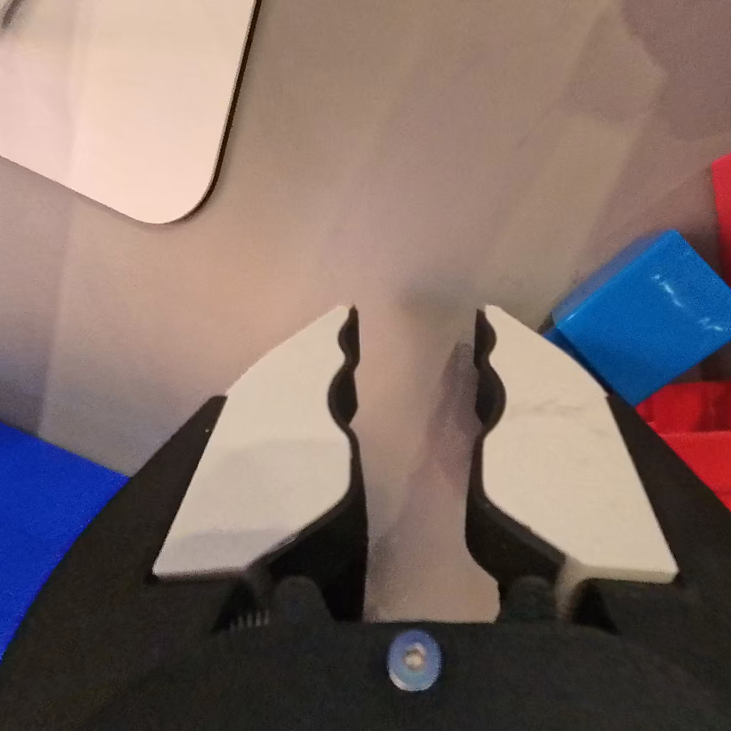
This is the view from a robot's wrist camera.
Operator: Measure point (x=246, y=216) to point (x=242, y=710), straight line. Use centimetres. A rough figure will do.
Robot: Estimated: 16 centimetres.
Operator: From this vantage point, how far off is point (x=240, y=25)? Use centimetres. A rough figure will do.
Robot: Roughly 16 centimetres from the viewpoint.
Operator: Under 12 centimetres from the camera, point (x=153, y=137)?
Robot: no
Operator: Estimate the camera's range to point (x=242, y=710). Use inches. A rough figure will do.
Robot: The camera is 2 inches from point (x=242, y=710).
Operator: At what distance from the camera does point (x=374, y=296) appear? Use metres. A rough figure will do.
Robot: Depth: 0.17 metres.
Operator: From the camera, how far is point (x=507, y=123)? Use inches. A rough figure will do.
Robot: It's roughly 5 inches from the lens.
